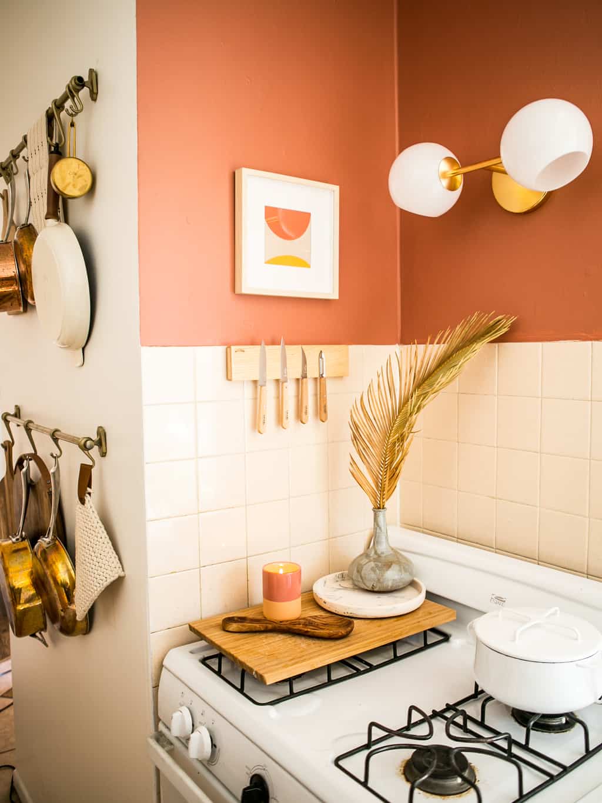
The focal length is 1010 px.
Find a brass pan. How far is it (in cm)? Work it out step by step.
Location: (56, 572)
Edges: (53, 455), (66, 635)
Apparent size = √((66 - 53)² + (635 - 455)²) = 180 px
Real size ≈ 39.4 cm
Depth = focal length × real size / apparent size = 1010 × 39.4 / 180 = 221.1 cm
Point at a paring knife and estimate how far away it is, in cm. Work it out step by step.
Location: (261, 390)
Edges: (261, 432), (263, 340)
Apparent size = √((263 - 261)² + (432 - 340)²) = 92 px
Real size ≈ 17.9 cm
Depth = focal length × real size / apparent size = 1010 × 17.9 / 92 = 196.5 cm
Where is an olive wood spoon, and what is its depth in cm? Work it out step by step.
Location: (290, 626)
Edges: (221, 624), (353, 626)
Apparent size = √((353 - 221)² + (626 - 624)²) = 132 px
Real size ≈ 24.1 cm
Depth = focal length × real size / apparent size = 1010 × 24.1 / 132 = 184.4 cm
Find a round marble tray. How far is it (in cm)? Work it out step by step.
Location: (366, 600)
Edges: (314, 593), (422, 602)
Apparent size = √((422 - 314)² + (602 - 593)²) = 108 px
Real size ≈ 21.1 cm
Depth = focal length × real size / apparent size = 1010 × 21.1 / 108 = 197.3 cm
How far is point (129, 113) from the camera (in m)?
1.856
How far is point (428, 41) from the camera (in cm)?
212.1
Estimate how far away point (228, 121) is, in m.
1.940
